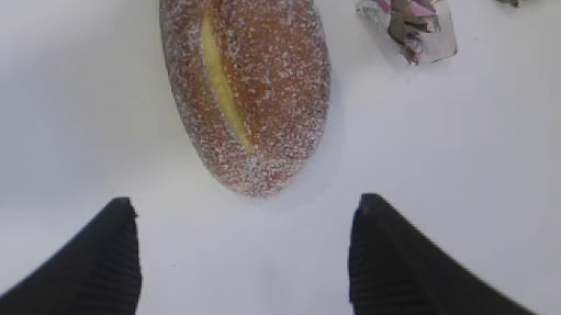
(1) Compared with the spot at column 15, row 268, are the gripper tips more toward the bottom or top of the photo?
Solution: top
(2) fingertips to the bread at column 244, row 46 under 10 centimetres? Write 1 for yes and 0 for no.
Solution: 1
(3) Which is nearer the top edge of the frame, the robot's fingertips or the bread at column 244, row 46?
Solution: the bread at column 244, row 46
